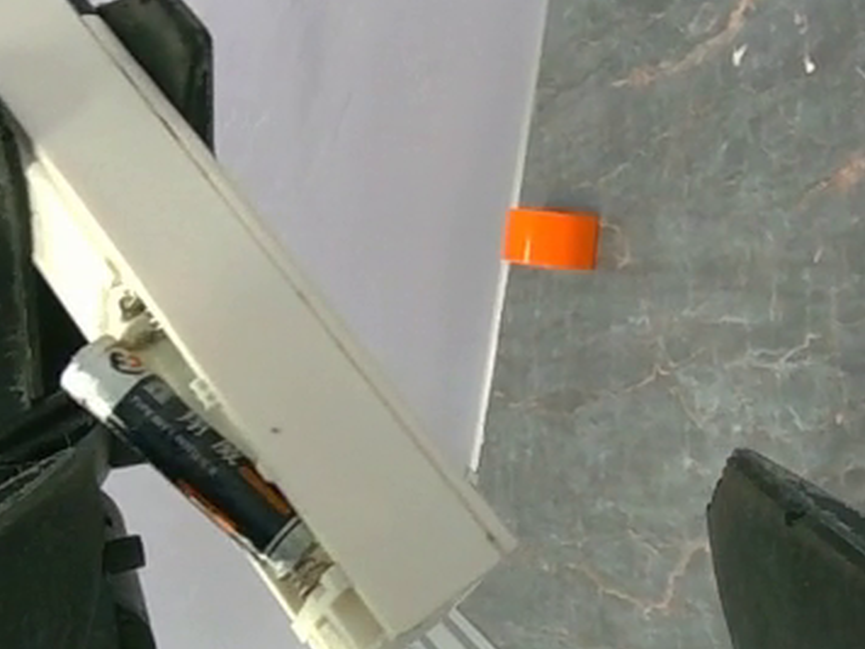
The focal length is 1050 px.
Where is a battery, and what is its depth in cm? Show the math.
Pixel: (117, 390)
Endpoints: (81, 353), (300, 557)
Size in the image = √((300 − 81)² + (557 − 353)²) = 299 px
Physical size ≈ 4.2 cm
Distance = focal length × physical size / size in the image = 1050 × 4.2 / 299 = 14.7 cm
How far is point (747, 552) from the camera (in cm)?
13.3
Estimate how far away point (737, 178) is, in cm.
50.5
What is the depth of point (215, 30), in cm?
65.9
